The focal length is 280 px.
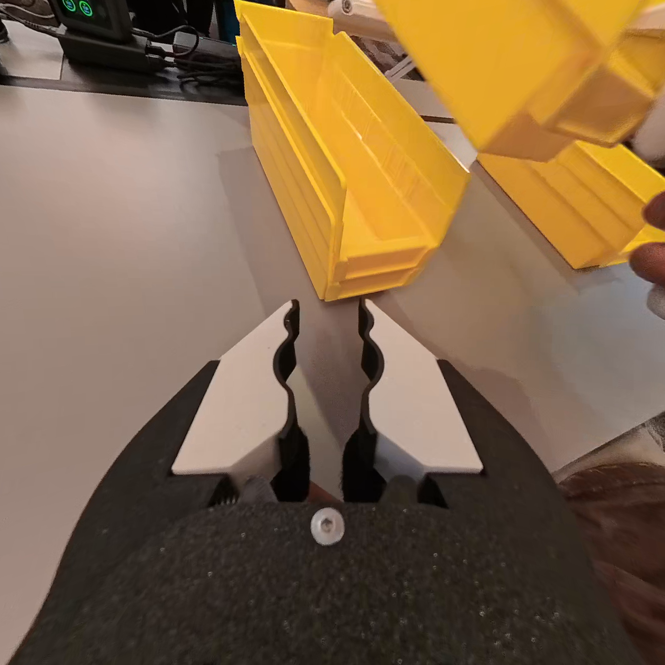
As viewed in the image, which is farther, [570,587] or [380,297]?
[380,297]

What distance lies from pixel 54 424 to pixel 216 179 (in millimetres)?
286

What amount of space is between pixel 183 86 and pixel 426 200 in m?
0.430

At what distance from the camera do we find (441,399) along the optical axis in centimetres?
8.0

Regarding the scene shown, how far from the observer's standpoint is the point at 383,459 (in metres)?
0.071

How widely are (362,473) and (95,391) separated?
199 mm

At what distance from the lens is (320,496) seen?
0.637ft

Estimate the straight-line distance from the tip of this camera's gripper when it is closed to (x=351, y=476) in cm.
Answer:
13.2

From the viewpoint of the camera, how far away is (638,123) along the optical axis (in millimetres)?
146

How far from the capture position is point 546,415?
0.880 ft

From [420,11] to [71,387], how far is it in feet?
1.027

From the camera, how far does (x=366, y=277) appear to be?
23.6 cm

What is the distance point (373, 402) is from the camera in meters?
0.079

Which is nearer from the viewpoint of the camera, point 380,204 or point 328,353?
point 328,353

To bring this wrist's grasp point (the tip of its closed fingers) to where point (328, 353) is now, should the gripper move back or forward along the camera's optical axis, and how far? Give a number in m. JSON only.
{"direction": "forward", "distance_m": 0.098}

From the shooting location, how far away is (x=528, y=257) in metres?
0.391

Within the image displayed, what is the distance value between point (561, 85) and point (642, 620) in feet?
1.165

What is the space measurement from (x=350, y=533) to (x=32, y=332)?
0.276m

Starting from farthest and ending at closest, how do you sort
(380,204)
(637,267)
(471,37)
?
1. (380,204)
2. (637,267)
3. (471,37)

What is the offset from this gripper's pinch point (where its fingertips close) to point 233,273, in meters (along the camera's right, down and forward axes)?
(-0.096, -0.043, 0.118)

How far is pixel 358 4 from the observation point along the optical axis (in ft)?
1.071

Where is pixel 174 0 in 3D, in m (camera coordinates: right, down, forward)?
(-0.730, -1.537, 1.290)

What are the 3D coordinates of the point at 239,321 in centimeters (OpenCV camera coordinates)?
(-8.3, -1.0, 24.7)

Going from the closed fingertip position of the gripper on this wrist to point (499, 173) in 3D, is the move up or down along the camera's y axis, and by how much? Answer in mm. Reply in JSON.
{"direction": "up", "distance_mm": 252}

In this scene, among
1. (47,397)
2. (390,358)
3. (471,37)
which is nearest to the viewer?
(390,358)

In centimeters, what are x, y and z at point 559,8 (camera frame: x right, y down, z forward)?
(8.4, -12.0, 10.4)

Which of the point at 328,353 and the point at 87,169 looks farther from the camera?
the point at 87,169
